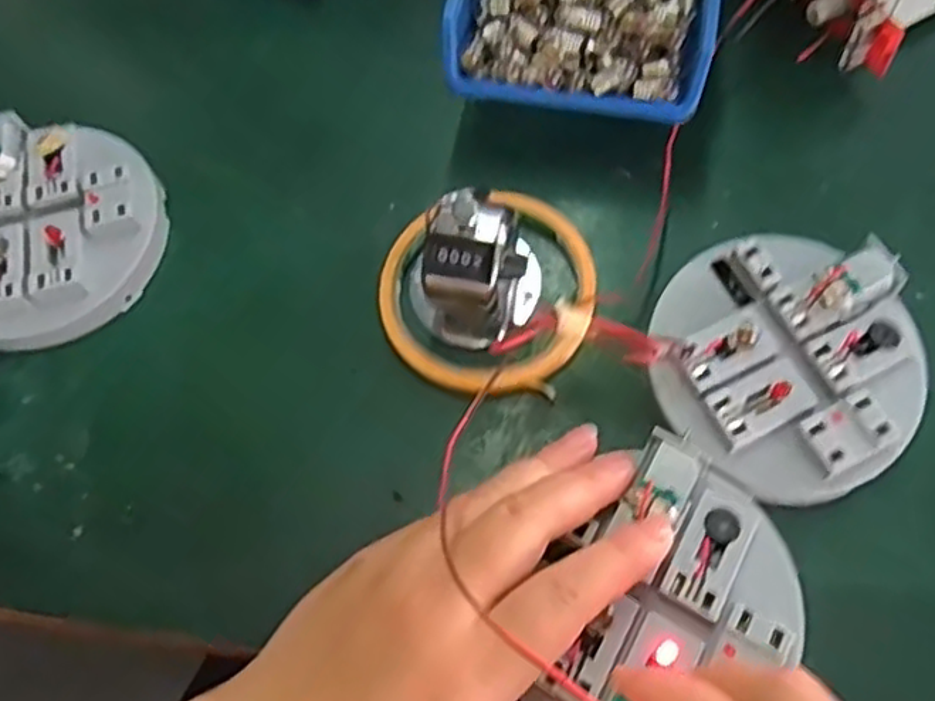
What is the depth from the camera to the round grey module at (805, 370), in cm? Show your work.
Edges: (649, 376), (929, 376)
Physical size parallel to the image plane ≈ 10.9 cm
Apparent size = 929 - 649 = 280 px
Focal length ≈ 830 px
Depth = focal length * physical size / apparent size = 830 * 10.9 / 280 = 32.3 cm
